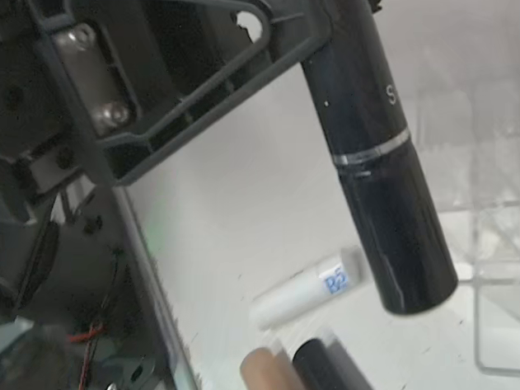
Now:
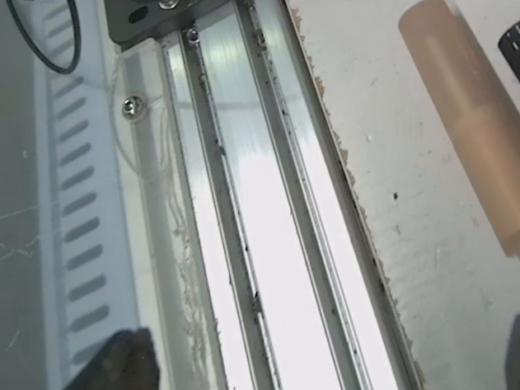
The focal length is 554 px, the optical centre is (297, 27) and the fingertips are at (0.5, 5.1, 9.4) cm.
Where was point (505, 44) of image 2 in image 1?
[295, 365]
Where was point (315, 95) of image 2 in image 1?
out of view
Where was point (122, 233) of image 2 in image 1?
out of view
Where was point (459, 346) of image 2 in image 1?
out of view
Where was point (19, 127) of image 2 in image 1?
out of view
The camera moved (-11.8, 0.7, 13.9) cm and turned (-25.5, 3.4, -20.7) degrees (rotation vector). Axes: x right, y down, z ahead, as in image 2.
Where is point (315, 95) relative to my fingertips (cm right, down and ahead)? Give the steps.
Same point in image 1: out of view, so can't triangulate
Depth by eye ≈ 21.9 cm
Right of the camera ≈ 0.7 cm
Down from the camera ≈ 2.5 cm
Offset = (right, down, depth) − fingertips = (0.7, 2.5, 21.9) − (0.5, 5.1, 9.4) = (0.2, -2.6, 12.5) cm
If I closed now, would that point be between the fingertips? no
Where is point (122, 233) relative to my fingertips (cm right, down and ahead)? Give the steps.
Same point in image 1: out of view, so can't triangulate
Depth by eye ≈ 21.8 cm
Right of the camera ≈ -7.0 cm
Down from the camera ≈ 7.6 cm
Offset = (right, down, depth) − fingertips = (-7.0, 7.6, 21.8) − (0.5, 5.1, 9.4) = (-7.5, 2.5, 12.4) cm
If I closed now, would that point be between the fingertips? no
